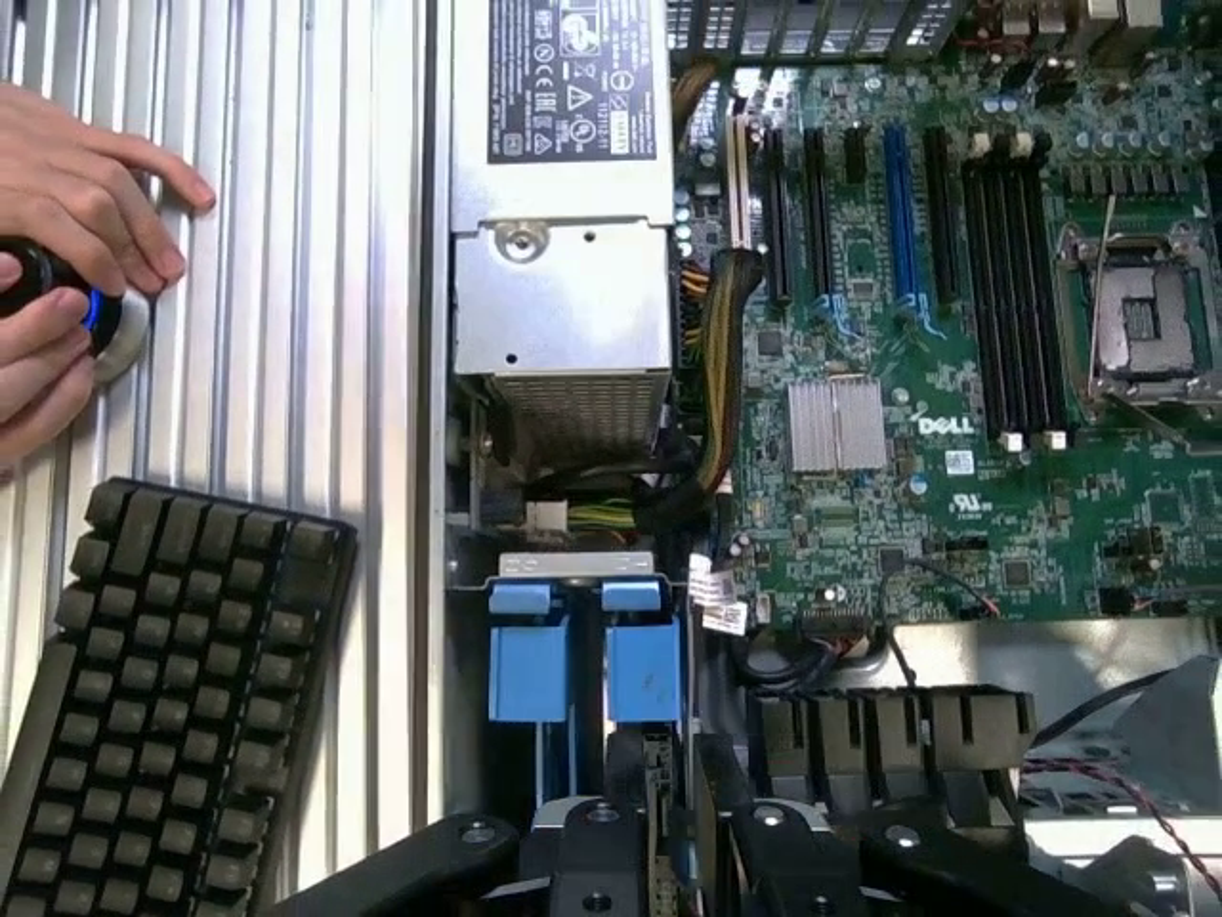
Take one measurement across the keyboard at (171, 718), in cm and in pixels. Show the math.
Actual size ≈ 12.1 cm
Endpoints: (35, 686), (303, 750)
Size in pixels = √((303 − 35)² + (750 − 686)²) = 276 px
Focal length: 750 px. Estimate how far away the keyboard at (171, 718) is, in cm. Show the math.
Distance = focal length × actual size ÷ size in pixels = 750 × 12.1 ÷ 276 = 32.9 cm
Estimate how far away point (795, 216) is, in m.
0.373
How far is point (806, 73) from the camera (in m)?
0.383
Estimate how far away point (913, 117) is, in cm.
37.8
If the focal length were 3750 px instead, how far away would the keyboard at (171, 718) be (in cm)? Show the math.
Distance = focal length × actual size ÷ size in pixels = 3750 × 12.1 ÷ 276 = 164.4 cm
